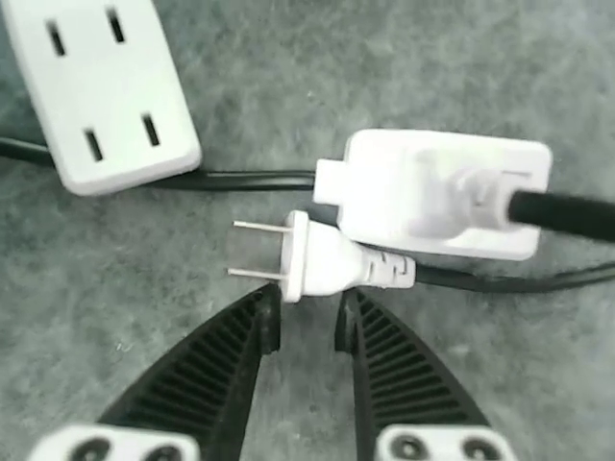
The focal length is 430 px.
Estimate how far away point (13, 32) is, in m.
0.087
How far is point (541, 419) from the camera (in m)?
0.142
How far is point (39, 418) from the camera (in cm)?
12.8
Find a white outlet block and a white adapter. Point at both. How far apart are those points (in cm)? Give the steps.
White outlet block: pixel (101, 87), depth ≈ 9.1 cm
White adapter: pixel (442, 197), depth ≈ 9.5 cm
Offset across the image ≈ 7.6 cm
Depth offset = 9.5 − 9.1 = 0.4 cm
Total distance = √(offset across the image² + depth offset²) = √(7.6² + 0.4²) = 7.6 cm
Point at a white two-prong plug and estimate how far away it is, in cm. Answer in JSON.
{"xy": [323, 267], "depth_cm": 11.1}
